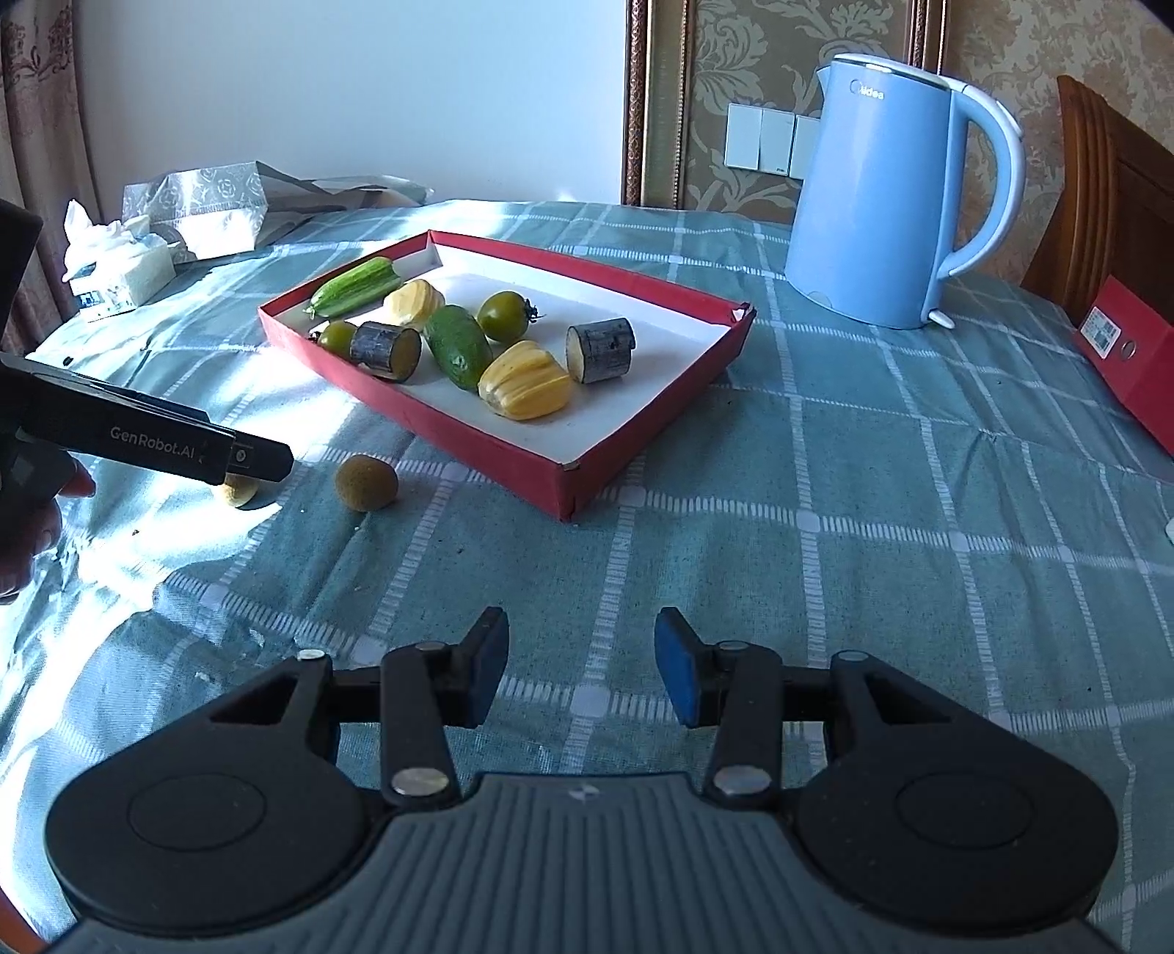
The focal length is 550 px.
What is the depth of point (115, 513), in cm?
24.9
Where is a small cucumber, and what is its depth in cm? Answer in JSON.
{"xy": [373, 279], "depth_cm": 40.3}
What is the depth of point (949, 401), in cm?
33.0
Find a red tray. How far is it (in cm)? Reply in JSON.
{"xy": [609, 439], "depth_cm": 24.0}
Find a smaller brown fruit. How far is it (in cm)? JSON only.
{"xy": [365, 481], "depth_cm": 24.4}
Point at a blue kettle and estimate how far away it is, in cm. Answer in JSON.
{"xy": [874, 253], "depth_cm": 37.9}
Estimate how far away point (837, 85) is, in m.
0.33
